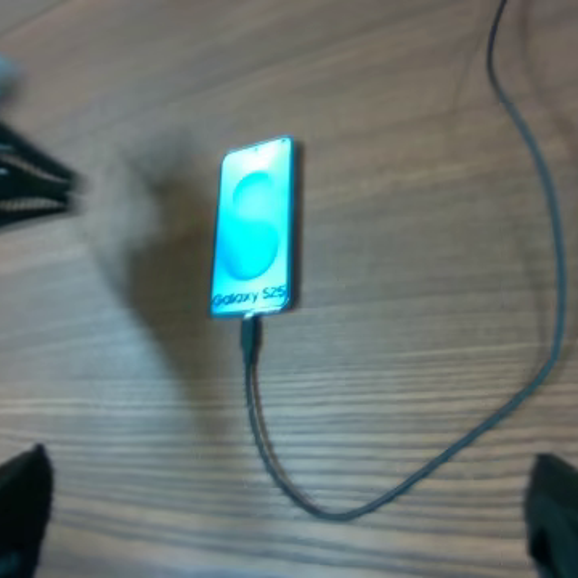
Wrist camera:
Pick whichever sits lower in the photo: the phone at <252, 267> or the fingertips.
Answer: the fingertips
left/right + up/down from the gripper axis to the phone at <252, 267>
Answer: left 29 millimeters / down 79 millimeters
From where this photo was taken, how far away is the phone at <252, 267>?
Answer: 396 millimeters
